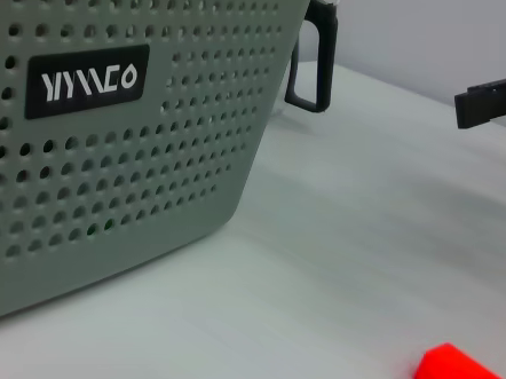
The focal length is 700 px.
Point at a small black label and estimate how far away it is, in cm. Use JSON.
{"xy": [79, 81], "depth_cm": 24.5}
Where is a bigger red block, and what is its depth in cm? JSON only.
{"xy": [448, 371], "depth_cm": 30.9}
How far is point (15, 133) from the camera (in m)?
0.235
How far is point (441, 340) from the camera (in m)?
0.357
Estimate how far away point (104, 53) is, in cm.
24.8
